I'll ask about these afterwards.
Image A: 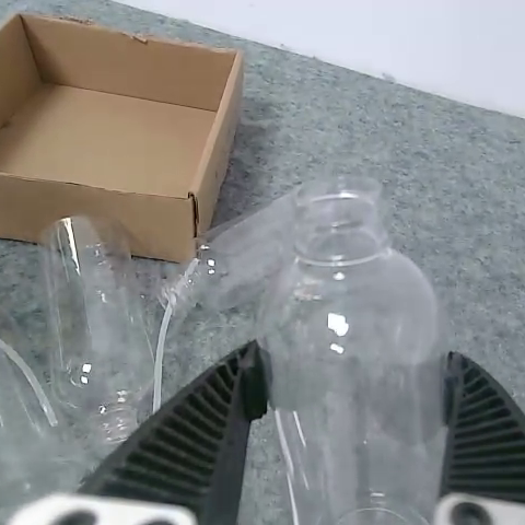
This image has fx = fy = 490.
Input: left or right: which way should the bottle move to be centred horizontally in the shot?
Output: right
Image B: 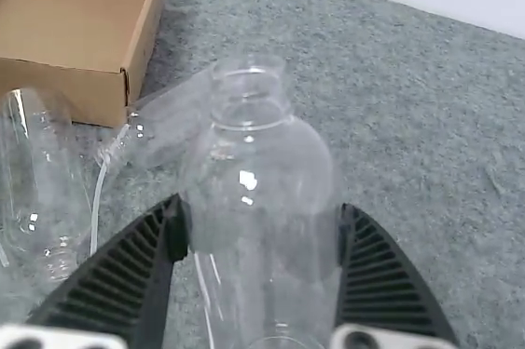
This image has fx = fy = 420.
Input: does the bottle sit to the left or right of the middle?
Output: left
